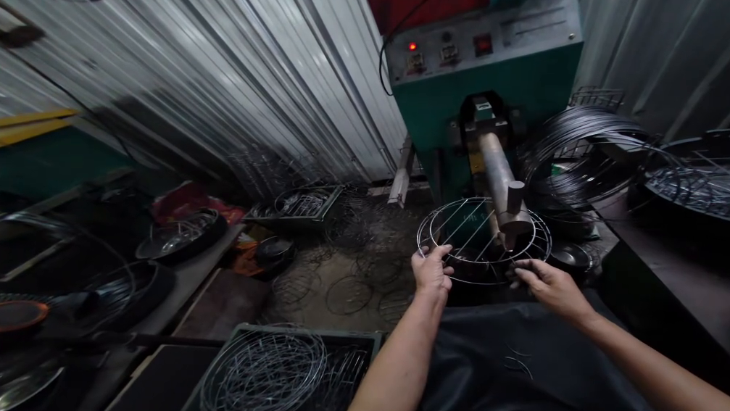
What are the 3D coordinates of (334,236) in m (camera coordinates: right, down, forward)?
(-0.168, 0.246, 1.419)

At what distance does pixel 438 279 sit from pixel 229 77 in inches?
57.69

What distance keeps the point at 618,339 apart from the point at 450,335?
0.966 feet

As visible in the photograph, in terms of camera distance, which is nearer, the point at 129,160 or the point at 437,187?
the point at 437,187

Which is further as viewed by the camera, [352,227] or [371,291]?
[352,227]

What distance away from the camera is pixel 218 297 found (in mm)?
1228

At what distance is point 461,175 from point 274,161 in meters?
1.184

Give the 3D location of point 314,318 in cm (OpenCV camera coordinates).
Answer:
(-23.9, 74.4, 119.6)

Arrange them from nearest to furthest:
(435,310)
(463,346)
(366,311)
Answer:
(435,310) < (463,346) < (366,311)

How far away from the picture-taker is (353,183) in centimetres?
155.8

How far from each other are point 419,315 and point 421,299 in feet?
0.086

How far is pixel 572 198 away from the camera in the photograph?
1.609ft

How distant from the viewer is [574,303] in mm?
235

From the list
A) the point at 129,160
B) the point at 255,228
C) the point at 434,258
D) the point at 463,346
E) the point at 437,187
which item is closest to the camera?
the point at 434,258

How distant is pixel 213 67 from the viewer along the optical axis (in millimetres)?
1216

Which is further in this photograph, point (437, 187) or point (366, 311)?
point (366, 311)

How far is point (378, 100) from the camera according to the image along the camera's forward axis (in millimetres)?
1114

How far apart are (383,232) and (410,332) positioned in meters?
1.046

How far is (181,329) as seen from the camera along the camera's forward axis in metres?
1.100

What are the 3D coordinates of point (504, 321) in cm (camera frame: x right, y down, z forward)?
(28.5, 32.1, 41.5)

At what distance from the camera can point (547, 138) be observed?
402 millimetres

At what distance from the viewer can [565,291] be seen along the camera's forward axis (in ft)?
0.802

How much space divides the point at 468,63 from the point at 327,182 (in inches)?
51.08
